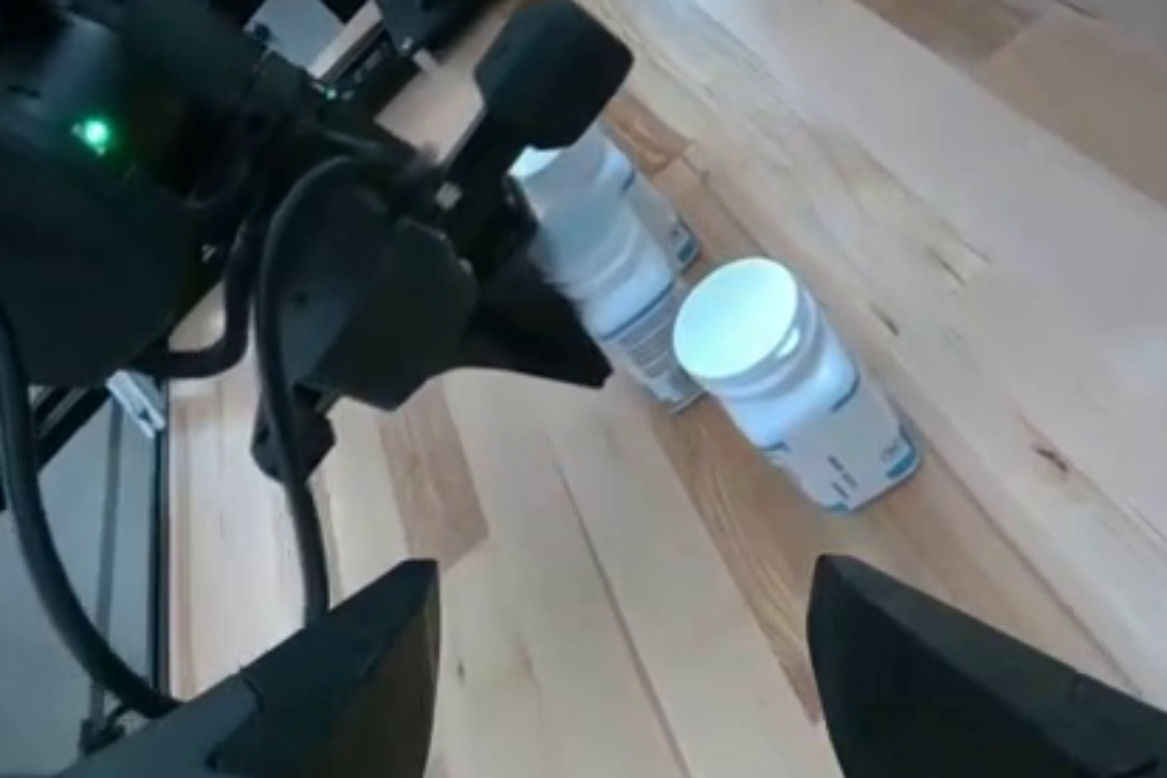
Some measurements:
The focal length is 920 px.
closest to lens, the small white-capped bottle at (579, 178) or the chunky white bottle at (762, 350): chunky white bottle
